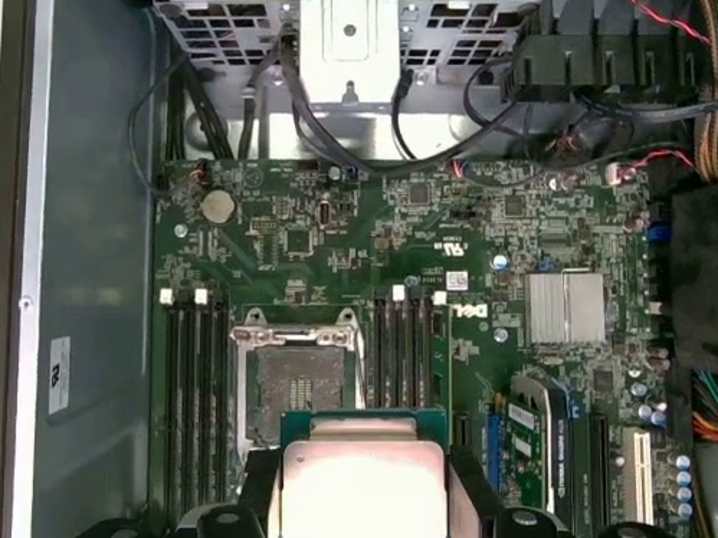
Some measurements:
Input: Going sideways from the right border of the picture to the silver heatsink, would the path cross the cpu's horizontal position?
Output: no
Input: Which way would a fan aimed from the cpu at the silver heatsink push the air, left or right as seen by the camera?
Output: right
Input: Moving straight from the camera at a steady speed, which of the cpu or the silver heatsink would be reached sooner?
Output: the cpu
Input: If the camera were focused on the cpu, would switching to the silver heatsink mean focusing nearer?
Output: no
